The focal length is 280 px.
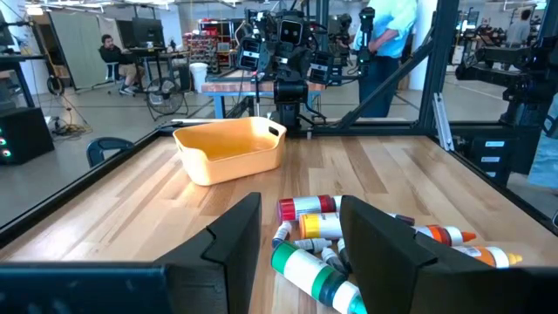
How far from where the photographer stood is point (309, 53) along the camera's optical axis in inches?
21.95

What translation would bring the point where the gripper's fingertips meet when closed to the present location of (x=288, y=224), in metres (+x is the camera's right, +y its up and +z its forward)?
(0.000, -0.068, 0.267)

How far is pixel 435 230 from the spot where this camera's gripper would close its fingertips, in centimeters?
28.4

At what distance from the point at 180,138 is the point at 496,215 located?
55.0cm

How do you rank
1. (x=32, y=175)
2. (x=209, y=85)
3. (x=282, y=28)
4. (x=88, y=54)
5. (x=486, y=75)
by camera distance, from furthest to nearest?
(x=88, y=54)
(x=32, y=175)
(x=209, y=85)
(x=486, y=75)
(x=282, y=28)

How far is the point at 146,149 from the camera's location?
0.698m

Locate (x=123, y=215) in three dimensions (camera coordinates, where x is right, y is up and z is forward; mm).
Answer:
(-242, -87, 432)

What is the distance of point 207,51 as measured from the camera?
4447mm

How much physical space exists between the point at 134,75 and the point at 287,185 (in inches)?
190.73

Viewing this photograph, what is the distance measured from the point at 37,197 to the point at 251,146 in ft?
7.679

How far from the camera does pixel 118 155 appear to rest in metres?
0.621

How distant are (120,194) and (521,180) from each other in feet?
3.176

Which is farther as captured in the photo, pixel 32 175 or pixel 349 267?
pixel 32 175

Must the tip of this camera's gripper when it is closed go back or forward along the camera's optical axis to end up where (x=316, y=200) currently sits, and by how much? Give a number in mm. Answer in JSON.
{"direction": "forward", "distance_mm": 275}

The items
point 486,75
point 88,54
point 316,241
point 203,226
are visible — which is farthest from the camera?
point 88,54

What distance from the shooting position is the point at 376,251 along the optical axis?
76 mm

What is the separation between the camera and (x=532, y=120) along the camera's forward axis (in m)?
0.726

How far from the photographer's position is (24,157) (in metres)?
2.784

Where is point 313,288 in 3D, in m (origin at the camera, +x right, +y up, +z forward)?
(0.031, -0.123, 0.269)

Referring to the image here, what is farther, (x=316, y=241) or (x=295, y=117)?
(x=295, y=117)

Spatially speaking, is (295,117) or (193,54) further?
(193,54)

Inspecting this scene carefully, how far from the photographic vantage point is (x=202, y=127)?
1.978 ft

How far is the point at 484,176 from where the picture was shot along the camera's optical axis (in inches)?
20.21

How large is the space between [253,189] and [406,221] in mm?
253

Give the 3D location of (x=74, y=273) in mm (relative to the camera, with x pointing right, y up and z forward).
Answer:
(-25, -14, 34)

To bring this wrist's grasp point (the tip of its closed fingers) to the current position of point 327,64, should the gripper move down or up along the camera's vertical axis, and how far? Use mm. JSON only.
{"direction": "up", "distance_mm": 210}

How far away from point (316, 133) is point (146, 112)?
3.879 meters
